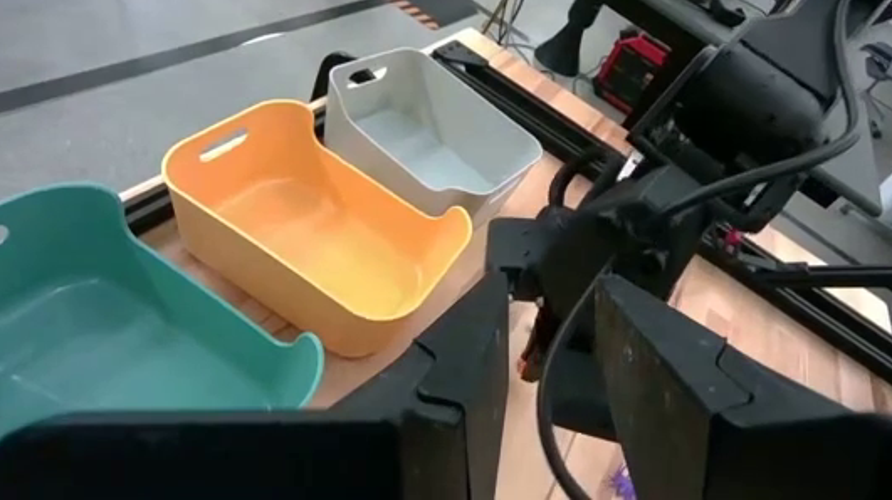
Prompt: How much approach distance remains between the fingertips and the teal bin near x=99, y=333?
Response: About 19.6 cm.

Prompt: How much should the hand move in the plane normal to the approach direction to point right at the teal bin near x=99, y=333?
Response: The gripper should go 26.9 cm left and 13.9 cm down.

